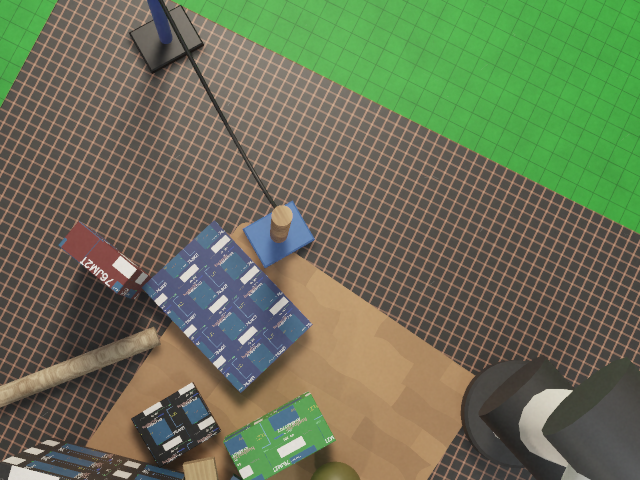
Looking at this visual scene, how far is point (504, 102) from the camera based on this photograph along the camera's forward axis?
2170 millimetres

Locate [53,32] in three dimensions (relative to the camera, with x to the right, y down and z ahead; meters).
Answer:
(-0.349, -0.272, 1.492)

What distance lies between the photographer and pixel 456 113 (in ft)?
7.097

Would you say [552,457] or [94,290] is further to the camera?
[94,290]

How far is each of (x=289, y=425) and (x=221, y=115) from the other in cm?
38.2

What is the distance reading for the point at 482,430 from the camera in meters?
1.438

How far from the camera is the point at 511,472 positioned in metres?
1.472

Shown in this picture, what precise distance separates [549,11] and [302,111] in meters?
0.876

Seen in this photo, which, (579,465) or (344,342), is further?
(344,342)

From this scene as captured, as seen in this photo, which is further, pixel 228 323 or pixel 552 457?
pixel 228 323

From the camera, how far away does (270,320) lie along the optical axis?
4.725 feet

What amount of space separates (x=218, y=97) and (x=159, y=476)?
0.493 meters

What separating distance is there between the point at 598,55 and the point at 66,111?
44.56 inches

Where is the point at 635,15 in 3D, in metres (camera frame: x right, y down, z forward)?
(0.609, -0.434, 2.199)

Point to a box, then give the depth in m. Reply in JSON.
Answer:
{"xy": [279, 439], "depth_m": 1.375}

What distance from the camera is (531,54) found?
7.157ft

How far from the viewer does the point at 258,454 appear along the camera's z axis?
4.502 ft

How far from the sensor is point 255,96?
4.915 feet
